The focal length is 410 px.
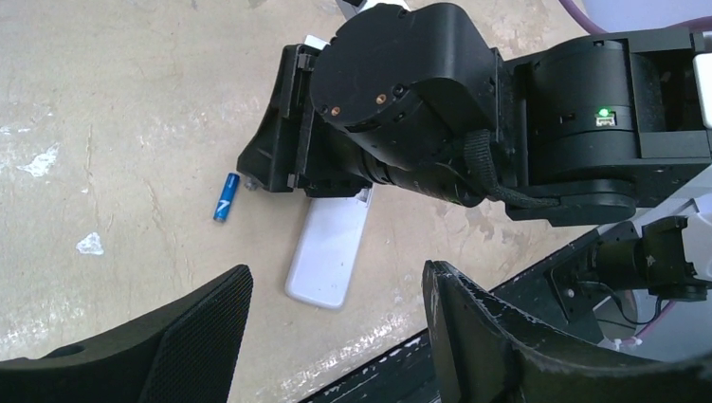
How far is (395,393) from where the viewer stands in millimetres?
380

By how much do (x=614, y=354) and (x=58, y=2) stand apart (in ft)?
1.418

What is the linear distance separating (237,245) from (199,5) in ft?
0.749

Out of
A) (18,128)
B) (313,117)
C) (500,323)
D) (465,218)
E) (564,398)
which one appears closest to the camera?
(564,398)

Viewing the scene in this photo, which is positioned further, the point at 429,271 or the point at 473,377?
the point at 429,271

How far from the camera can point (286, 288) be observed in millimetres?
349

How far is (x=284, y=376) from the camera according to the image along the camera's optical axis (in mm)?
344

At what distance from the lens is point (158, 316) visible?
0.097 meters

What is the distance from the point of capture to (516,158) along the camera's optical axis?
19.1 centimetres

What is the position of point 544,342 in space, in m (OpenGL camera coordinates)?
(0.037, -0.028, -0.079)

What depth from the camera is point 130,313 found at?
307mm

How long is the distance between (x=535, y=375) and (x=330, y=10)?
45.0 centimetres

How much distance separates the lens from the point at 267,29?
1.336 ft

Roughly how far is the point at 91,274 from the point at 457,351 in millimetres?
291

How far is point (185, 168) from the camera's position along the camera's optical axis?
34.6 cm

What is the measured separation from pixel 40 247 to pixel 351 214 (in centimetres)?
24.0

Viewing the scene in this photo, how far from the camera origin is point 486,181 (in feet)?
0.610

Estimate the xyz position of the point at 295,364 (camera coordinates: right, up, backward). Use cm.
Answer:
(-5.2, -14.0, -35.0)

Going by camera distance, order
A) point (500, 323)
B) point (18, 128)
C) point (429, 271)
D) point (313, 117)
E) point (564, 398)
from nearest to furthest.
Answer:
point (564, 398) < point (500, 323) < point (429, 271) < point (313, 117) < point (18, 128)

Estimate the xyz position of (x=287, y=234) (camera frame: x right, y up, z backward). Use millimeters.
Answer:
(-62, -30, -371)

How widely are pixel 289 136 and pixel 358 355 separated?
0.215 m

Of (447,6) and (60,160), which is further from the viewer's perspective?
(60,160)

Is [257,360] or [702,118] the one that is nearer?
[702,118]
